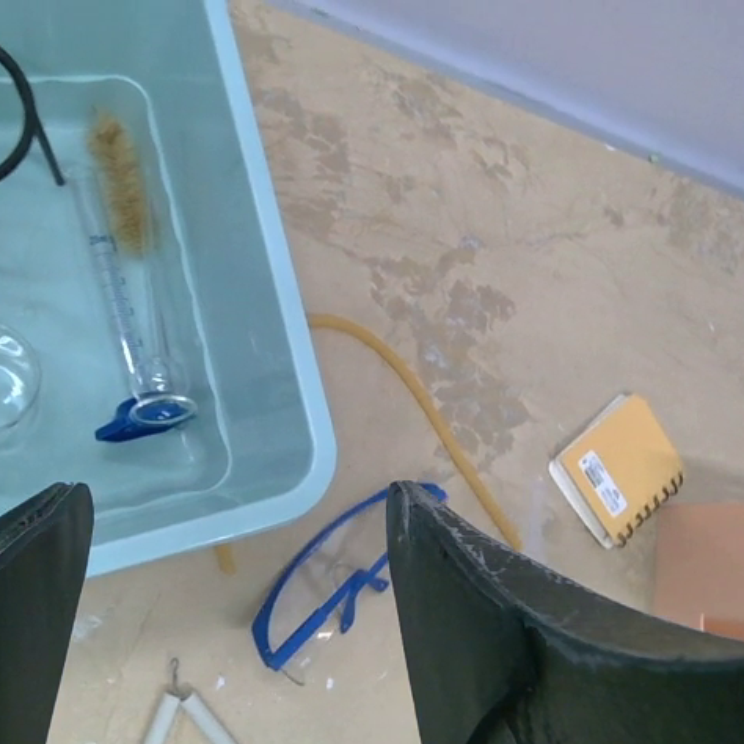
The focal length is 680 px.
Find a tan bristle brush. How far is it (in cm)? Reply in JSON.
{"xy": [112, 145], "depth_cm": 42.2}
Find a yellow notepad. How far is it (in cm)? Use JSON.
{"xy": [616, 471], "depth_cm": 51.7}
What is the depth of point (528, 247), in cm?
54.6
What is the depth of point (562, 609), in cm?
7.9
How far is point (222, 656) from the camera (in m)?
0.403
